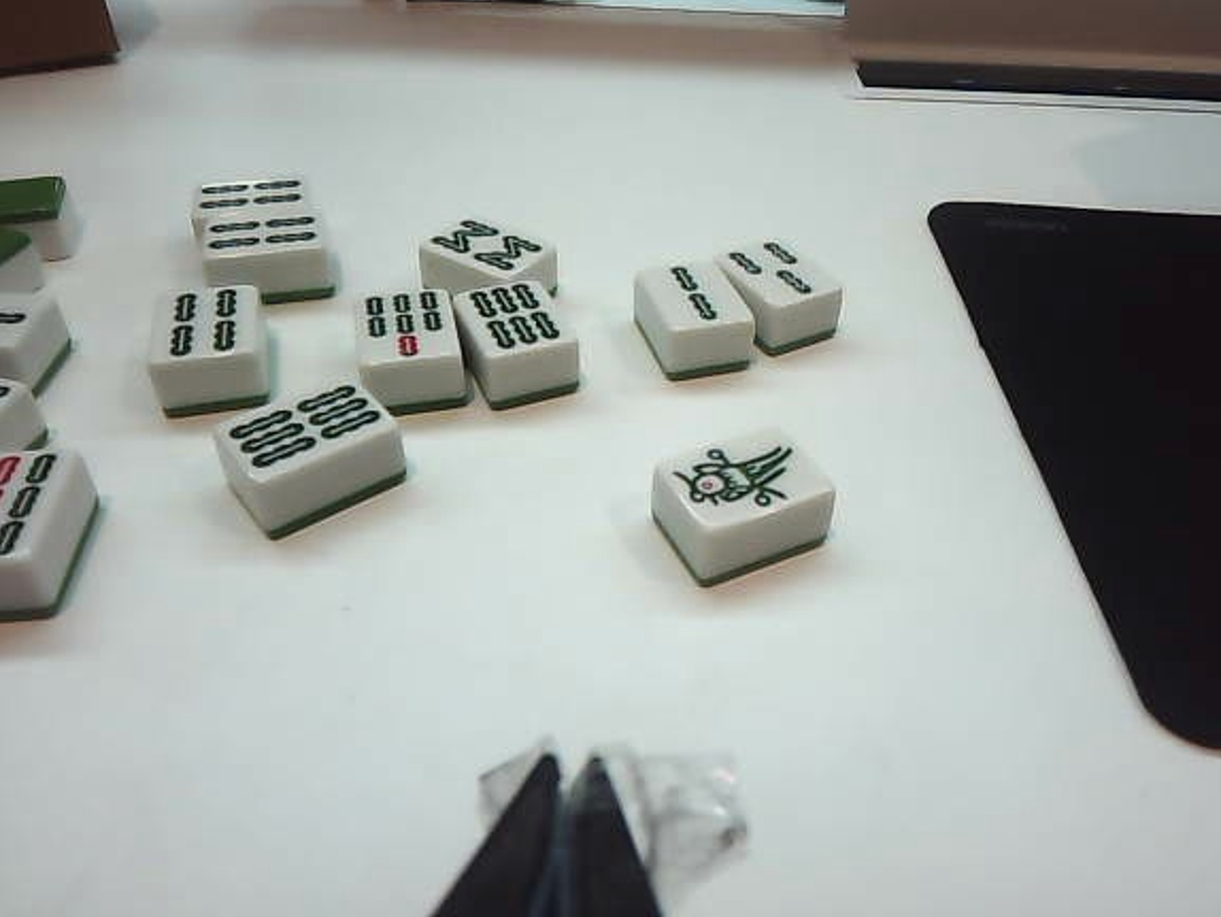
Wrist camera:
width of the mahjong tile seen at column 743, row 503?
4.8cm
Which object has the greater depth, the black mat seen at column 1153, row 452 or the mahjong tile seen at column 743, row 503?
The black mat
